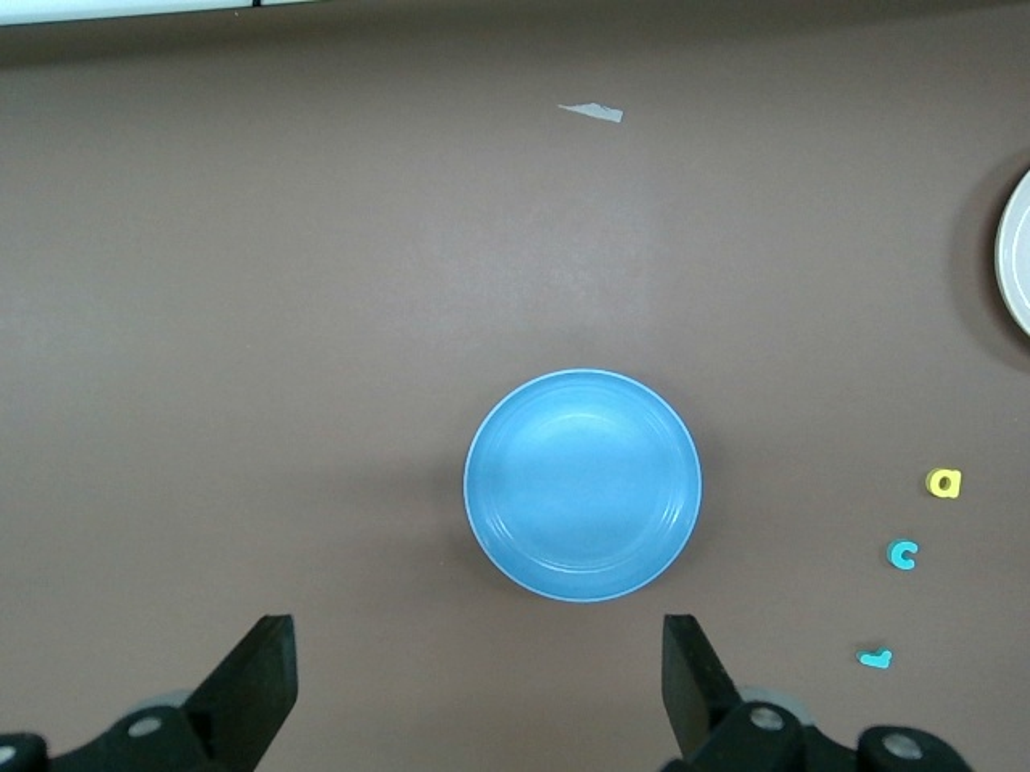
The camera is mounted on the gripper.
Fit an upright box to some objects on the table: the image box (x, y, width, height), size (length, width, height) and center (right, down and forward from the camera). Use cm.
- blue plate: [464, 370, 238, 232]; [19.4, 19.3, 2.0]; [5.7, 8.6, 53.6] cm

